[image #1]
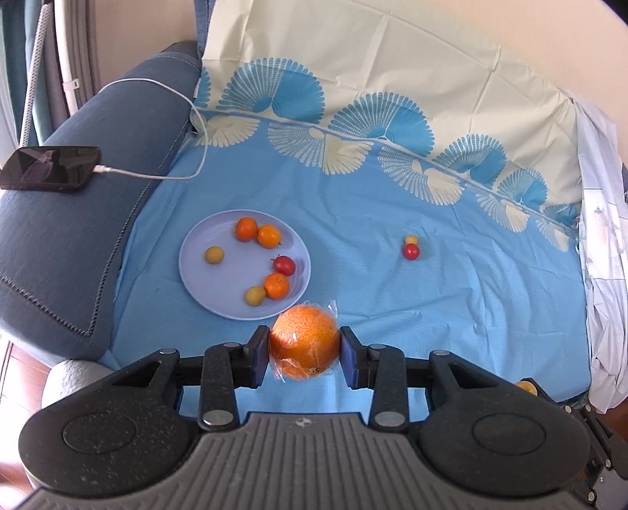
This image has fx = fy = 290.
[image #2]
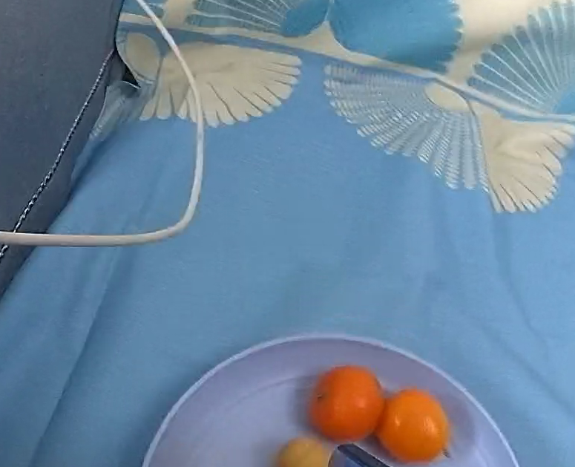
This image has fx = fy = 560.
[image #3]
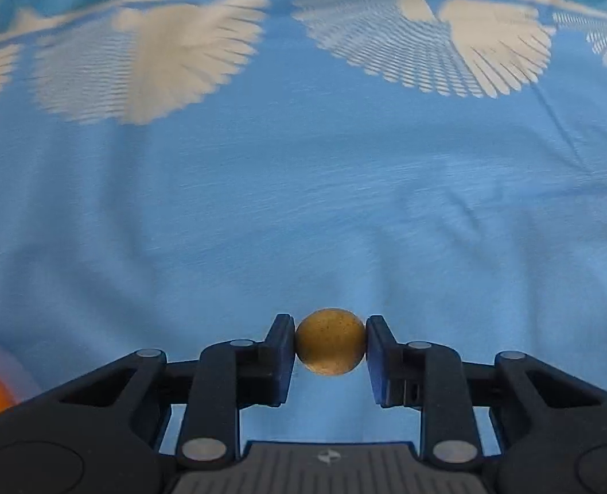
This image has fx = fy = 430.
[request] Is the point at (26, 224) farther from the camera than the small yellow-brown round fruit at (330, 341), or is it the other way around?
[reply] point at (26, 224)
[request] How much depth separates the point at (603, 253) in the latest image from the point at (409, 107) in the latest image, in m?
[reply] 0.057
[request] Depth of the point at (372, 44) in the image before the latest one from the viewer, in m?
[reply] 0.501
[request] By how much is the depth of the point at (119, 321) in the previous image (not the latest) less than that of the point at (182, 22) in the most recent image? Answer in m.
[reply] 0.050
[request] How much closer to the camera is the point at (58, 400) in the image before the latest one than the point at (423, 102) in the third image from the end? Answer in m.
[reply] 0.362
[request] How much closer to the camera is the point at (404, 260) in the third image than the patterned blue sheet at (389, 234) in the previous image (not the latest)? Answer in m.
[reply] 0.124
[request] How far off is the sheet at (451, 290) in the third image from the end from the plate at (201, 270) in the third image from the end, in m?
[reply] 0.436
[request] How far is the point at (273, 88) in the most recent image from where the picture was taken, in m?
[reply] 0.308
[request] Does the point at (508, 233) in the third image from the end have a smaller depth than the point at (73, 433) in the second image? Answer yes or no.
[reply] No
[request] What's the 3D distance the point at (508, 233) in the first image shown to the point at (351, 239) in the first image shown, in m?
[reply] 0.496
